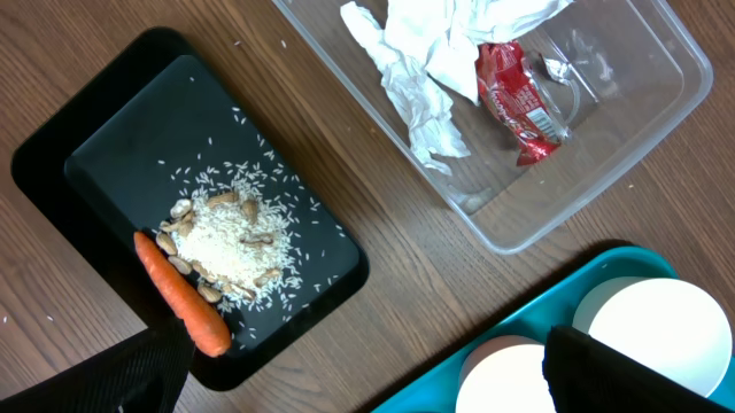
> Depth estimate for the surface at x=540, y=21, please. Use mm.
About 277 millimetres from the camera.
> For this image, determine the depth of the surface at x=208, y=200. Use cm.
Its depth is about 33.4 centimetres.
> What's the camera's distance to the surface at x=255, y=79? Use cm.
The camera is 33.0 centimetres from the surface at x=255, y=79.
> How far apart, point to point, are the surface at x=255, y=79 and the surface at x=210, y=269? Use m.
Roughly 0.174 metres.
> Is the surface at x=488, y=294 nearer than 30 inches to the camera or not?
yes
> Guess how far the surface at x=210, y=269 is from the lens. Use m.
That's 0.335 metres.
